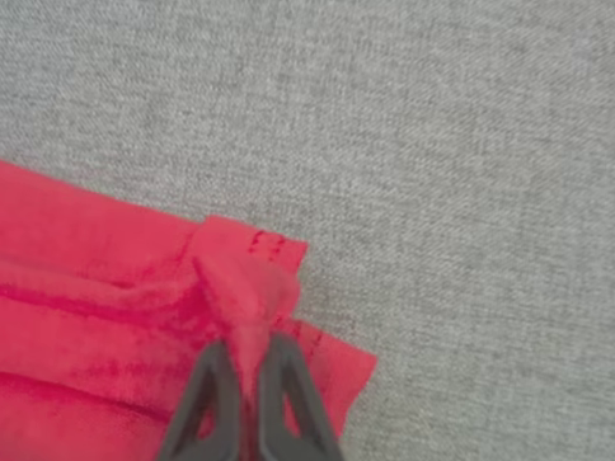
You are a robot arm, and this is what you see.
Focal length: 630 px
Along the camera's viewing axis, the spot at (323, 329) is 0.127 metres out.
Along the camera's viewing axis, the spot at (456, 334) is 0.129 metres out.
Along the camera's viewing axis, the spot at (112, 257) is 0.122 metres out.
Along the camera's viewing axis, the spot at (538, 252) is 0.133 metres out.
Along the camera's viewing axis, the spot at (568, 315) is 0.131 metres out.
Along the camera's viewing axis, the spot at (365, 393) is 0.125 metres out.
